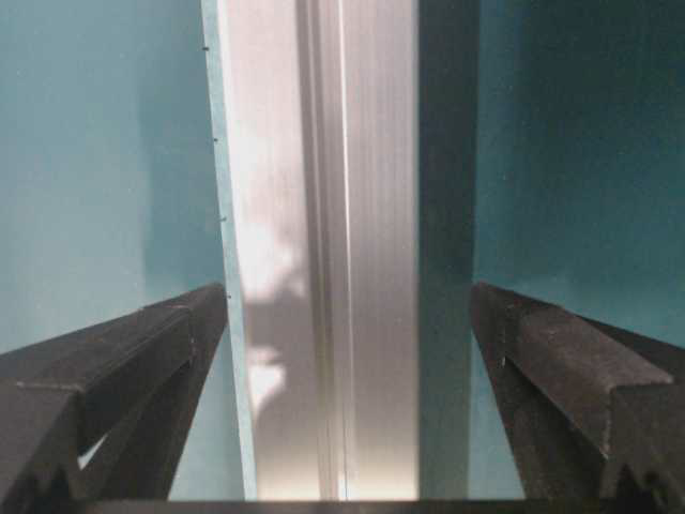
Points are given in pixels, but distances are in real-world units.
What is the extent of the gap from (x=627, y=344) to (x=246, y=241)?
0.199 ft

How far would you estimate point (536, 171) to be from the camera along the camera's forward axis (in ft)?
0.541

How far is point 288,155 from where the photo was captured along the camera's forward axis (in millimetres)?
105

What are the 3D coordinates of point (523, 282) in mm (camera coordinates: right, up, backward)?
(46, -4, -174)

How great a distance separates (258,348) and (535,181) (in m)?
0.085

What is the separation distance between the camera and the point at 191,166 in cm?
16.1

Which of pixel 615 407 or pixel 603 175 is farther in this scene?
pixel 603 175

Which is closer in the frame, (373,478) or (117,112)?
(373,478)

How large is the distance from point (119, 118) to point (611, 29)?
112mm

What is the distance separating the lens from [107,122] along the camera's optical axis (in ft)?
0.518

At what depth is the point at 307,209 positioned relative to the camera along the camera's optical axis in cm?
10.8

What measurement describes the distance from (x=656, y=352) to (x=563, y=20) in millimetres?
86

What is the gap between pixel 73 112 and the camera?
0.514ft

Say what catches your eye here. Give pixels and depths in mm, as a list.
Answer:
- rail [322,246]: 112 mm

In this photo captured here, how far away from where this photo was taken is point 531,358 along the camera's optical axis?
4.79 inches

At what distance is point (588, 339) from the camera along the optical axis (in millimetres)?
108

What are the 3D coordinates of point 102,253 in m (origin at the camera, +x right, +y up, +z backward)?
(-0.057, 0.003, -0.168)

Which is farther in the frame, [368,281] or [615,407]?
[368,281]
